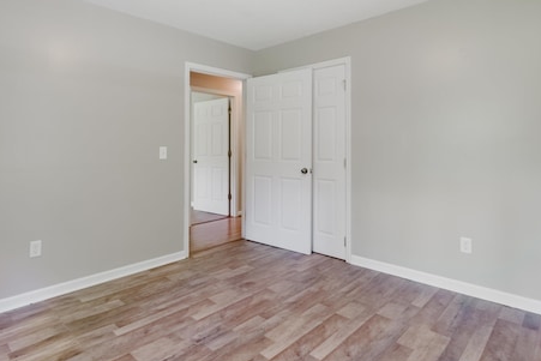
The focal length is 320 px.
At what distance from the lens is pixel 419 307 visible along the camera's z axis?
8.39 ft

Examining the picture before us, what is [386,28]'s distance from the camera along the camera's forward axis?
2.98 meters

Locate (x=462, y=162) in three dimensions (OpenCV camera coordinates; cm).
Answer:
(153, -16, 272)

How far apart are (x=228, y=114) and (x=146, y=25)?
101 inches

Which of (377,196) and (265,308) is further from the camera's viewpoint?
(377,196)

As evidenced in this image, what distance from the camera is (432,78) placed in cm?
280

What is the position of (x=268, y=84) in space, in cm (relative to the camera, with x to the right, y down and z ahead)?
(-4, -116, 378)

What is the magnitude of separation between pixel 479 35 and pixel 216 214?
444 cm

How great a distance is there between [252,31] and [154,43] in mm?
1047

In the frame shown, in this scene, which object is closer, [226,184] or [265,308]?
[265,308]

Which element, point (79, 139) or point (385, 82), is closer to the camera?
point (79, 139)

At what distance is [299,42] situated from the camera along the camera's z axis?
361cm

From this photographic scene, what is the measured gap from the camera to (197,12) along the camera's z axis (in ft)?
9.17

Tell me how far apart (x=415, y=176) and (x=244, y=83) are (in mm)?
2269

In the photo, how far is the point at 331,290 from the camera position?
2.79m

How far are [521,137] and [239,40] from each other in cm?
278

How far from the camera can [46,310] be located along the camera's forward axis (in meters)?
2.32

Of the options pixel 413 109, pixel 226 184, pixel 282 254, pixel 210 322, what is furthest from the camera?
pixel 226 184

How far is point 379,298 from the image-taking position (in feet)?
8.85

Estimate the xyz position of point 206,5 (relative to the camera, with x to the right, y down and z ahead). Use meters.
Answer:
(-0.56, -1.54, 2.65)

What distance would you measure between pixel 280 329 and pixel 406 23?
8.92 ft

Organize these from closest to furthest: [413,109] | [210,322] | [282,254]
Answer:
[210,322], [413,109], [282,254]

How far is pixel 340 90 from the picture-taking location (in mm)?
3335
